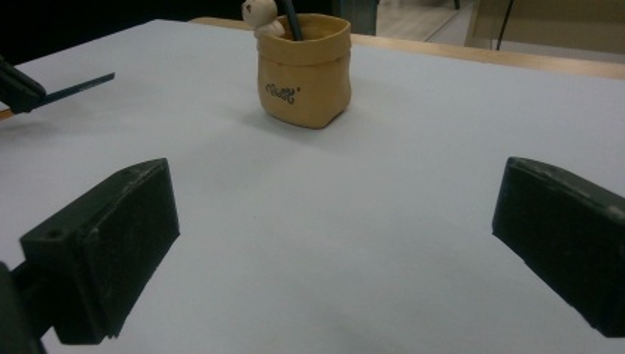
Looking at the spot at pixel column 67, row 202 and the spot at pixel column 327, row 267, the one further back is the spot at pixel column 67, row 202.
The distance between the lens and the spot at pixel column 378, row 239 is 7.4 in.
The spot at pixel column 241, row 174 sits 9.6 in from the camera.
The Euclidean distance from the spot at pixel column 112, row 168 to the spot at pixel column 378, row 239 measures 8.8 in.
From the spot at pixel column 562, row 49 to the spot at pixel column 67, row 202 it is 64.0 in.
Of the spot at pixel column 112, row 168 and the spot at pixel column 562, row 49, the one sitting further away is the spot at pixel column 562, row 49.
